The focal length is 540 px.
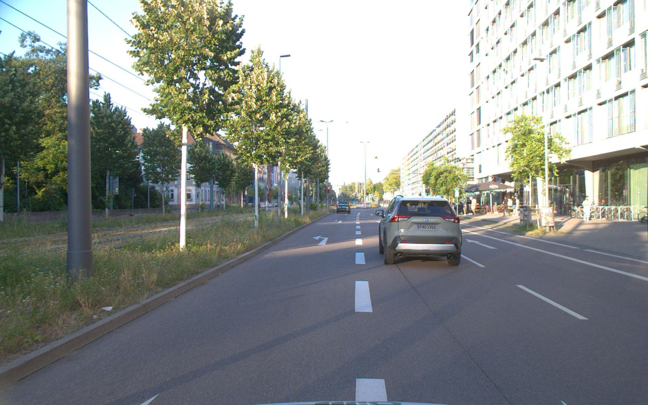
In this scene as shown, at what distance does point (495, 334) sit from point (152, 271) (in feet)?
18.9

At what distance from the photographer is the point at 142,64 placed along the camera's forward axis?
13086 mm

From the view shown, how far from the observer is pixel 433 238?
1207 centimetres

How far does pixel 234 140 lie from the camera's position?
22.9m

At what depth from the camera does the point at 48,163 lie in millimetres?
50221

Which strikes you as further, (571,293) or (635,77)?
(635,77)

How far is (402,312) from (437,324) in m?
0.84

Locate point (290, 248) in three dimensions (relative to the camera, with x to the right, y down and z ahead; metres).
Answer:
(-1.25, 1.49, 17.37)

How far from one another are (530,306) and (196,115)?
28.4 ft

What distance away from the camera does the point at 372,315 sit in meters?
7.30

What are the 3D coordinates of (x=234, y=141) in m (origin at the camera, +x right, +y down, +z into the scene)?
(-3.99, -2.29, 22.88)

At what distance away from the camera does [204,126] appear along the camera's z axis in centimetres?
1309

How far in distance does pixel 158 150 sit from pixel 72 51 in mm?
36019

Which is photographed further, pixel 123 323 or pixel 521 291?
pixel 521 291

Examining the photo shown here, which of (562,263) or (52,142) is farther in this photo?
(52,142)

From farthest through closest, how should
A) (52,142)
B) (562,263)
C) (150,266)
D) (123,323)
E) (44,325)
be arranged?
(52,142), (562,263), (150,266), (123,323), (44,325)

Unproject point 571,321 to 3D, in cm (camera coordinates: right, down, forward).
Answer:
(316, 152, 711)

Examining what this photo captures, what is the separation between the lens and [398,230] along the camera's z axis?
12.2 metres

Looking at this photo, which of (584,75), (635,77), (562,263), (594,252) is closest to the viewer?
(562,263)

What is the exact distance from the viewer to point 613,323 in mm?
7005

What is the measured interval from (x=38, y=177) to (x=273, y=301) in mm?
50597

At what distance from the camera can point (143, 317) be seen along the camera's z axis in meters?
6.95

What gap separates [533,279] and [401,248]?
278cm
